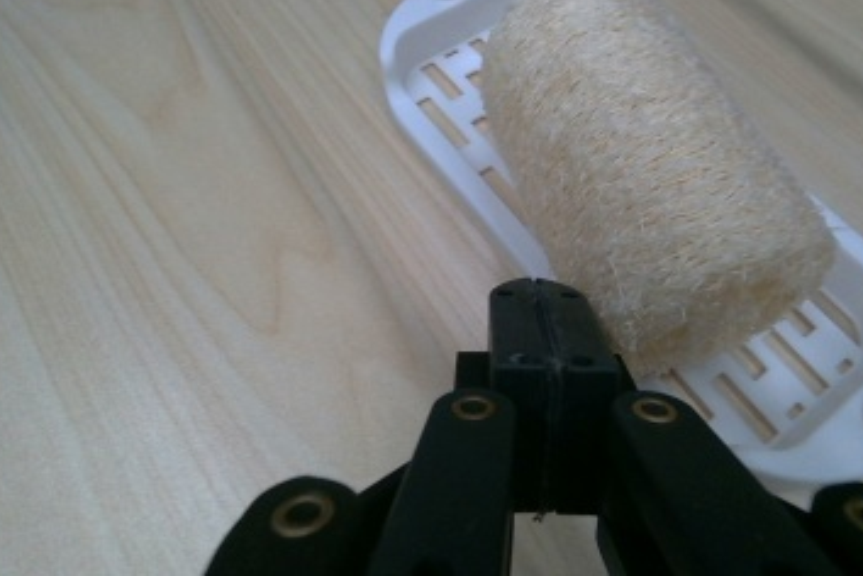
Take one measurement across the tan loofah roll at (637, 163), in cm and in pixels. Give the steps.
True size ≈ 4.6 cm
Opposite edges: (540, 238), (724, 98)
Size in pixels = sqrt((724 - 540)^2 + (238 - 98)^2) = 231 px
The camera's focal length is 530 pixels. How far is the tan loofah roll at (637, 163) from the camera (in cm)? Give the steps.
Distance = focal length * true size / size in pixels = 530 * 4.6 / 231 = 10.6 cm
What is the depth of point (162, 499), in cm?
11.5
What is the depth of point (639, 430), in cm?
6.5
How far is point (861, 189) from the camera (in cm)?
14.9
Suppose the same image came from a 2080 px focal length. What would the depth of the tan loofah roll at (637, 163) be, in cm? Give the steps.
Distance = focal length * true size / size in pixels = 2080 * 4.6 / 231 = 41.4 cm
